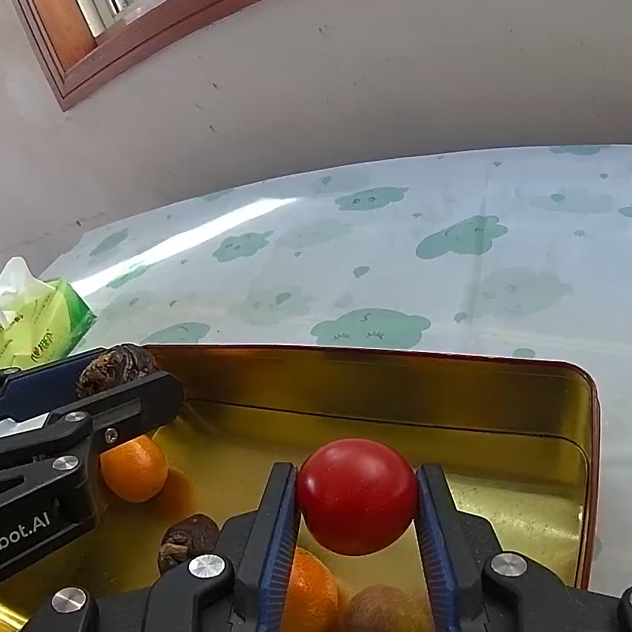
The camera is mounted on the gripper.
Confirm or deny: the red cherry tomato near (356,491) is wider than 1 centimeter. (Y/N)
Y
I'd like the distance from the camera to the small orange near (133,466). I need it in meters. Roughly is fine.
0.21 meters
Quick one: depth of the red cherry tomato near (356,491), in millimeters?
104 millimeters
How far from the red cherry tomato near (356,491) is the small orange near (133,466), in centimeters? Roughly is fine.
16 centimeters
